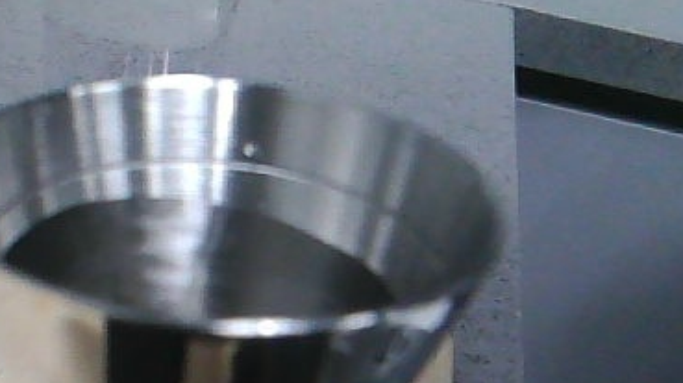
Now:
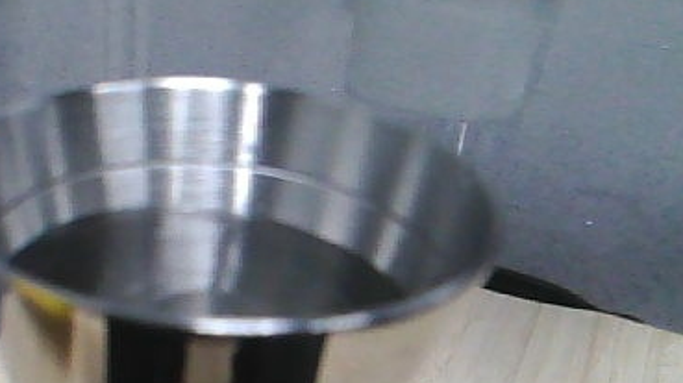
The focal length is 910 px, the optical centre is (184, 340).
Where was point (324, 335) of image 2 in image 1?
moved
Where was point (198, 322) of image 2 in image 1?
moved
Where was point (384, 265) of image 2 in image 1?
moved
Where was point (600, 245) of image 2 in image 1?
hidden
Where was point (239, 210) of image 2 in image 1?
moved
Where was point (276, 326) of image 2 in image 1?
moved
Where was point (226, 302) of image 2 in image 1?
moved
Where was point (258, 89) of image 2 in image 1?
moved
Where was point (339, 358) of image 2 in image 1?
moved
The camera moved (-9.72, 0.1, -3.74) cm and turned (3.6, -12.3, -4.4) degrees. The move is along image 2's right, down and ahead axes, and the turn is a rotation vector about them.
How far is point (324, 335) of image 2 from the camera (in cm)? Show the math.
Match in image 1: it moved, so can't triangulate
Depth ≈ 6.5 cm
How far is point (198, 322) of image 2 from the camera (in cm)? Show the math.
Match in image 1: it moved, so can't triangulate
Depth ≈ 6.4 cm
